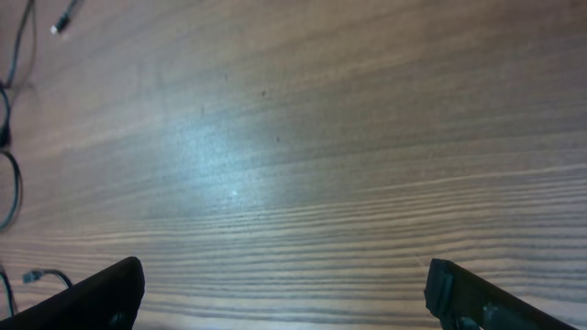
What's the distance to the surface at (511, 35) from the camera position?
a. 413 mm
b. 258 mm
b.
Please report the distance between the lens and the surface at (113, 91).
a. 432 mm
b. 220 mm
a.
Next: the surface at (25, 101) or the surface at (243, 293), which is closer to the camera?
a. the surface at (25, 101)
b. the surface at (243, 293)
b.
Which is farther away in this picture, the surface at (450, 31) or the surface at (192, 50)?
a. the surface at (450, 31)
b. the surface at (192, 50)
b.
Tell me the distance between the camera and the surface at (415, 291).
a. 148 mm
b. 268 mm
b.
